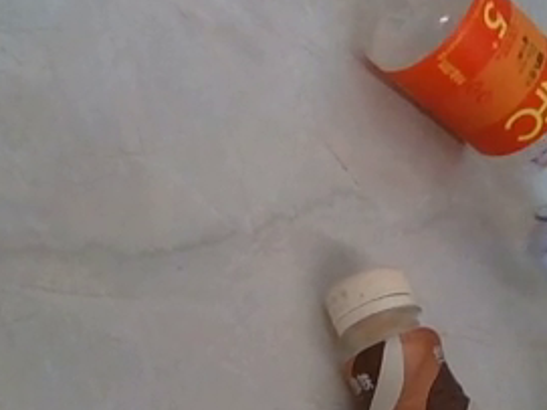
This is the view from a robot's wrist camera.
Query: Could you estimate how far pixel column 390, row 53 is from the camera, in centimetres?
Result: The camera is 37.9cm from pixel column 390, row 53.
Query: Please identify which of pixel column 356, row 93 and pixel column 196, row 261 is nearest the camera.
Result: Pixel column 196, row 261.
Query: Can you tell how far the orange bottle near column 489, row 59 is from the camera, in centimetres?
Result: It's roughly 35.4cm from the lens.
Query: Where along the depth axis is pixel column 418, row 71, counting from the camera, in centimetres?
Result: Maybe 36.1cm.
